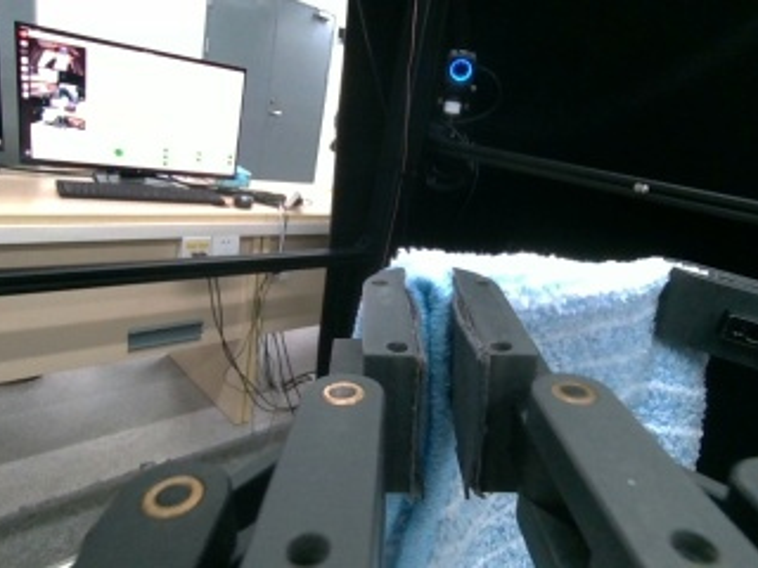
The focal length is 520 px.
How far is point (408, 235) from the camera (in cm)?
143.8
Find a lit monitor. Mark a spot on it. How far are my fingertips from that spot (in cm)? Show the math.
Where the fingertips would meet: pixel (416, 318), depth ≈ 11.4 cm
Lit monitor: pixel (124, 100), depth ≈ 147.1 cm
Ahead = object depth − fingertip depth = 147.1 − 11.4 = 135.7 cm
Right of the fingertips ≈ -72.4 cm
Down from the fingertips ≈ -53.7 cm
Total distance = √(ahead² + right² + down²) = √(135.7² + (-72.4)² + (-53.7)²) = 162.9 cm
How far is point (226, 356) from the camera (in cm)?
170.4
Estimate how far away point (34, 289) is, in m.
0.89
